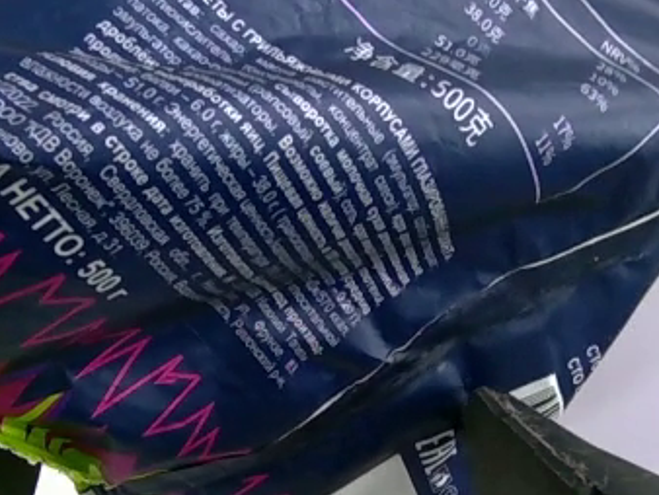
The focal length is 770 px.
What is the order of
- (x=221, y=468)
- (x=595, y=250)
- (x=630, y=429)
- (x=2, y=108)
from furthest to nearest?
(x=630, y=429)
(x=595, y=250)
(x=221, y=468)
(x=2, y=108)

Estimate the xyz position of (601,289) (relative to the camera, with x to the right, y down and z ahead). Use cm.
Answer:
(5.1, 0.8, 14.7)

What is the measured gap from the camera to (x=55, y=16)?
10.2 cm

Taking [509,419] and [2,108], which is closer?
[2,108]

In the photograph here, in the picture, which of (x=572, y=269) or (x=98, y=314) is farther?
(x=572, y=269)

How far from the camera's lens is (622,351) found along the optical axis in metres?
0.637

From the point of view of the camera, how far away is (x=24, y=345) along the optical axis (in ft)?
0.321

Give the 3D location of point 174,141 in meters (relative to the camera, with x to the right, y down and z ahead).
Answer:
(-0.019, -0.013, 0.096)

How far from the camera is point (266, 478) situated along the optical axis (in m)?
0.125

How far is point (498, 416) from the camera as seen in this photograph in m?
0.127

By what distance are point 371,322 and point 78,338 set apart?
43 mm

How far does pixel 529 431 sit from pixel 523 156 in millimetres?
41

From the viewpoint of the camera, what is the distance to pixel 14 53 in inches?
3.83

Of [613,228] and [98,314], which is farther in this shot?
[613,228]

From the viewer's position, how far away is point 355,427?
129 millimetres

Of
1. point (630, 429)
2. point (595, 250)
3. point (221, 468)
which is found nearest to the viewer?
point (221, 468)

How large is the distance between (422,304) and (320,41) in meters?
0.042

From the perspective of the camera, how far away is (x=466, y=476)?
0.483 feet

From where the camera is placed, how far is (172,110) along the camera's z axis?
0.096 metres

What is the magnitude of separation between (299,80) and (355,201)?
0.059 feet

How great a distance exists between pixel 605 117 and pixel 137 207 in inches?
2.94

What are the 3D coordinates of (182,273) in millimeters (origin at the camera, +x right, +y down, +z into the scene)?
(-19, 4, 100)

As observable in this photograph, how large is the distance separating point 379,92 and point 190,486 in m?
0.067
